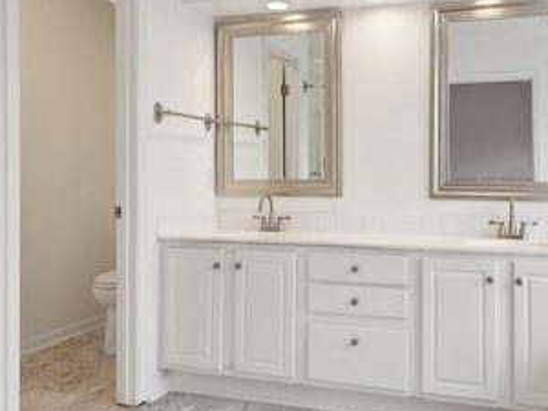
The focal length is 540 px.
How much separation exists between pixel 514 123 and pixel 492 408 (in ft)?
4.28

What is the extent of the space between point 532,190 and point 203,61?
187 cm

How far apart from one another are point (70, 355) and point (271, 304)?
1552mm

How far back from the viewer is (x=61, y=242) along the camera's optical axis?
3.80 meters

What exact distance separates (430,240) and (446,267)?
0.83 ft

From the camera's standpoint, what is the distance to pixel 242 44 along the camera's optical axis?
3.10 m

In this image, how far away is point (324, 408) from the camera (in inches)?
100

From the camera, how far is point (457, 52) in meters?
2.59

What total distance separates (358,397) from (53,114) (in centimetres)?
260

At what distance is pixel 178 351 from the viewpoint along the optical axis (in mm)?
2764

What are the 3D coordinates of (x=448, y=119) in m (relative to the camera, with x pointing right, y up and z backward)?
(0.88, 0.43, -2.62)

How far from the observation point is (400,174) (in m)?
2.74

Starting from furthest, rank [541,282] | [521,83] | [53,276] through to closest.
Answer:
[53,276] → [521,83] → [541,282]

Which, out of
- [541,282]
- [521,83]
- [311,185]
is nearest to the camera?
[541,282]

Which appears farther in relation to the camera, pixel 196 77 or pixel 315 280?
pixel 196 77

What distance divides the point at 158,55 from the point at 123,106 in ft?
1.07

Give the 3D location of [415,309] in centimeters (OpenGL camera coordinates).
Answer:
(61, -45, -228)

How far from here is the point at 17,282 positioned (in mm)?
2074

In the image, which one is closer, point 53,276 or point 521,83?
point 521,83

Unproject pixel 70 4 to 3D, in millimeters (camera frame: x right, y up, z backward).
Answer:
(-1300, 1323, -3751)

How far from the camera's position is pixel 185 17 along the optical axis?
2930mm

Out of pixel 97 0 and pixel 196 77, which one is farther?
pixel 97 0

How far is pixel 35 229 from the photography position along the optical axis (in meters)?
3.62
